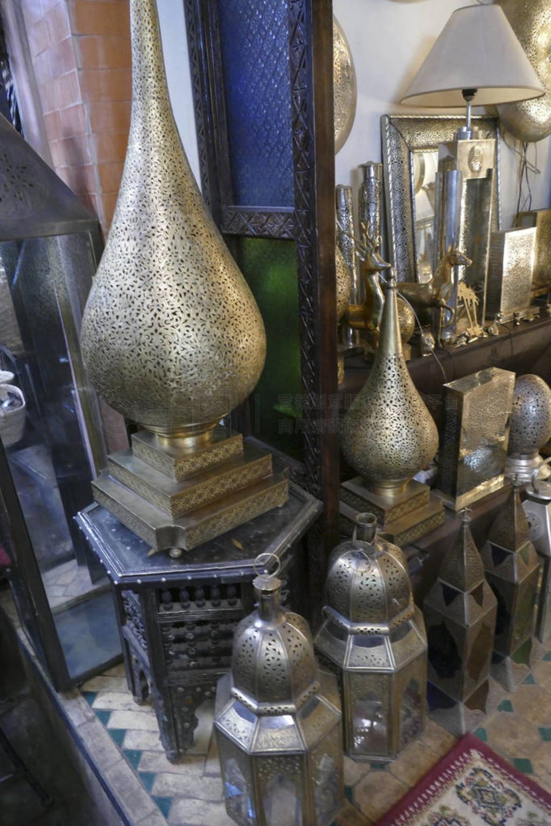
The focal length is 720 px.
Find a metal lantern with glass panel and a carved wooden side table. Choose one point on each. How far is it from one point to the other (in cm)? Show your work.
Metal lantern with glass panel: pixel (375, 644), depth ≈ 125.3 cm
Carved wooden side table: pixel (190, 604), depth ≈ 127.5 cm
Difference across the image ≈ 33.0 cm
Depth difference = 127.5 − 125.3 = 2.2 cm
Distance = √(difference across the image² + depth difference²) = √(33.0² + 2.2²) = 33.1 cm
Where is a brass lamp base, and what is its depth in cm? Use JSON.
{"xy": [188, 489], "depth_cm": 120.1}
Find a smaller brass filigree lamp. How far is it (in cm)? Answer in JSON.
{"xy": [390, 442], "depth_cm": 142.2}
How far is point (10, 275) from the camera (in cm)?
142.1
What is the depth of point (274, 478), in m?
1.334
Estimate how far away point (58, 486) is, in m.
1.606
